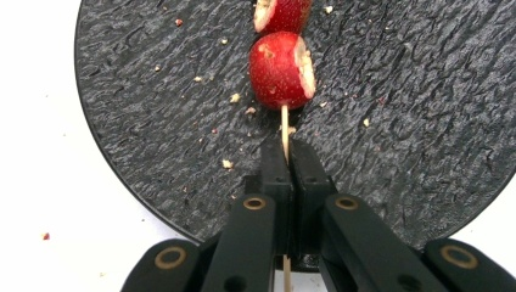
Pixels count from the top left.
Q: Pretend the robot grabs the wooden skewer at 285,263 and brings it to the dark round plate at 414,57. Does the gripper carry it left or right in the frame?
A: Right
Q: which way does the dark round plate at 414,57 need to move to get to the red hawthorn-like fruit at 281,77? left or right?
A: Left
Q: To reach where the red hawthorn-like fruit at 281,77 sits, must the dark round plate at 414,57 move closer to the camera or farther from the camera?
A: Closer
Q: Is a gripper opening of 0.4 in too small to fit around the red hawthorn-like fruit at 281,77?
A: Yes
